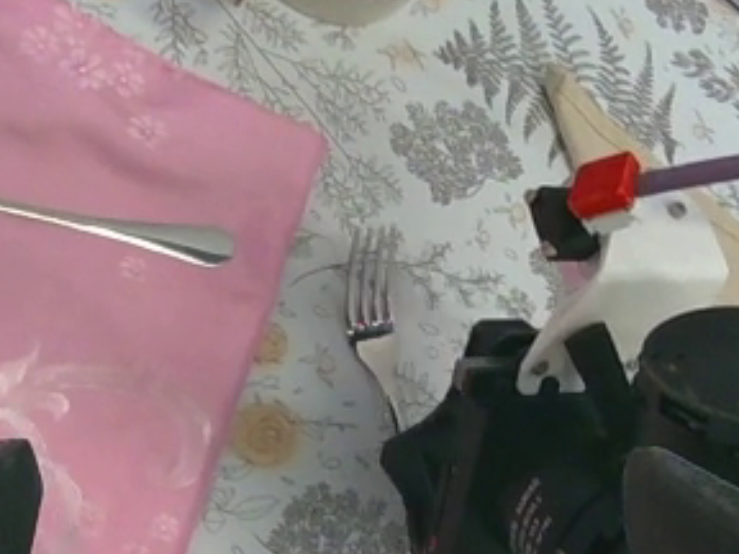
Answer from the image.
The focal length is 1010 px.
Prompt: What's the depth to the surface at [645, 285]?
Response: Depth: 310 millimeters.

Prompt: depth of the surface at [242, 403]
Response: The camera is 425 millimeters from the surface at [242, 403].

Prompt: Please tell me whether the surface at [440, 103] or the surface at [129, 29] is farther from the camera.
Response: The surface at [440, 103] is the more distant one.

Prompt: Compute the depth of the surface at [460, 42] in camera coordinates.
Response: Somewhere near 519 millimeters.

Prompt: Estimate the distance that separates the surface at [460, 42] and the surface at [440, 103].
Response: It comes to 38 millimeters.

